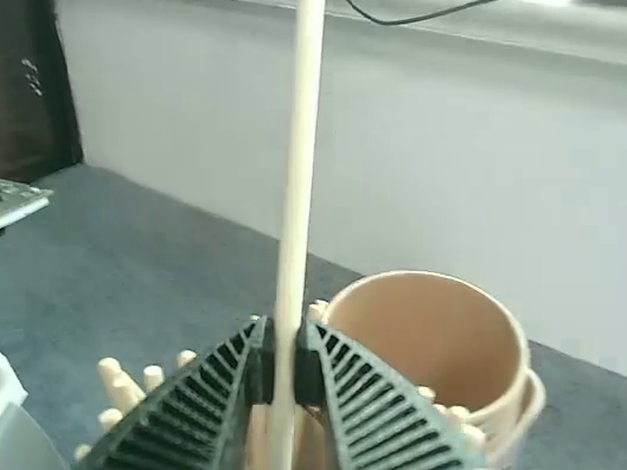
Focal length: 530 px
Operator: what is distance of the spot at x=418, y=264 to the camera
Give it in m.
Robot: 0.499 m
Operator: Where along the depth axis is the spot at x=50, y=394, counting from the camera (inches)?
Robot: 15.8 in
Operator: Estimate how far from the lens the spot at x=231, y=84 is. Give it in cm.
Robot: 52.8 cm
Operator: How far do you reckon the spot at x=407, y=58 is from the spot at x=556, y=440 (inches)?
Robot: 11.9 in
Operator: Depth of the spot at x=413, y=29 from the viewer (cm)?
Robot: 40.3 cm
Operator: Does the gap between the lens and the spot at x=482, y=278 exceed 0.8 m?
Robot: no
